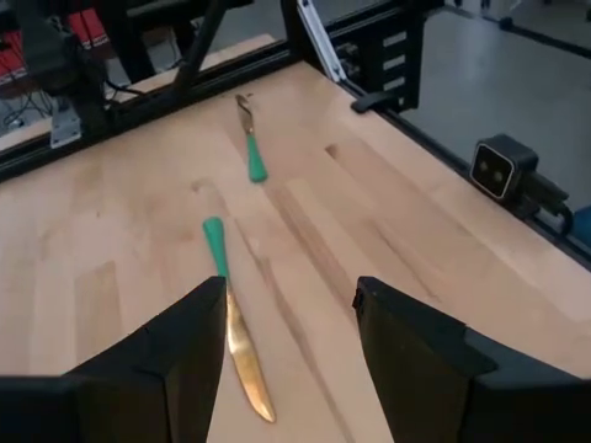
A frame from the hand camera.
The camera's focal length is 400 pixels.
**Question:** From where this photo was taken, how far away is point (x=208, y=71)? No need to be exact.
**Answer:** 69 centimetres.

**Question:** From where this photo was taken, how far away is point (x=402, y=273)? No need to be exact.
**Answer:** 36 centimetres.

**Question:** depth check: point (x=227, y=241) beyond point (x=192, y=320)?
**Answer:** Yes.

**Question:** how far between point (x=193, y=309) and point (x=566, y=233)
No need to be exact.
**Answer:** 38 centimetres.

